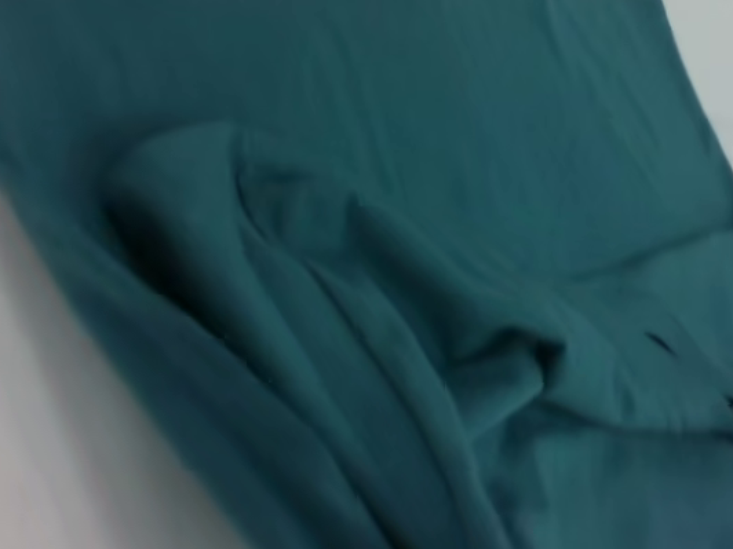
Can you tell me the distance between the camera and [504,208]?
15.39 inches

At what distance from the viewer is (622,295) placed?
16.70 inches

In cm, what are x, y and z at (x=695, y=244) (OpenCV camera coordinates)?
(18.9, -1.7, 49.1)

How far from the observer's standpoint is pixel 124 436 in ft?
0.746

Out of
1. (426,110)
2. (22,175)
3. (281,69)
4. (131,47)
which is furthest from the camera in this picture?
(426,110)

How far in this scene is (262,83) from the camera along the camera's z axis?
1.052 ft

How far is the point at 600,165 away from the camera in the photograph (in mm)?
465

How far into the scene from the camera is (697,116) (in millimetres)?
571

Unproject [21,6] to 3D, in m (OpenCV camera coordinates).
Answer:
(-0.109, -0.085, 0.266)

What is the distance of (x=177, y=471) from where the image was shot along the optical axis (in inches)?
9.19

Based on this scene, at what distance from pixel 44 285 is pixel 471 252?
0.182 meters

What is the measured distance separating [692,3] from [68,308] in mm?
608

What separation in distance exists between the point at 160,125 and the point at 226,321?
7.4cm

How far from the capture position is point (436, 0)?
42.5 centimetres

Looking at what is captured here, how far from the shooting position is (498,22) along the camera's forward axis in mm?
456

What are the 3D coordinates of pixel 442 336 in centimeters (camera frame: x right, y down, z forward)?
(3.0, 2.4, 32.6)

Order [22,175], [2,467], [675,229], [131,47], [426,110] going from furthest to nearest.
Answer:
1. [675,229]
2. [426,110]
3. [131,47]
4. [22,175]
5. [2,467]

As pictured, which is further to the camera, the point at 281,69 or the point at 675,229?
the point at 675,229

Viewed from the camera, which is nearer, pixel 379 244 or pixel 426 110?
pixel 379 244

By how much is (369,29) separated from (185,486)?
0.756 ft

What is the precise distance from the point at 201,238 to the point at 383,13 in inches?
7.18

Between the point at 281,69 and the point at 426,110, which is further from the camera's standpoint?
the point at 426,110

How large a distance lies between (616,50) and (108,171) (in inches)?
15.04
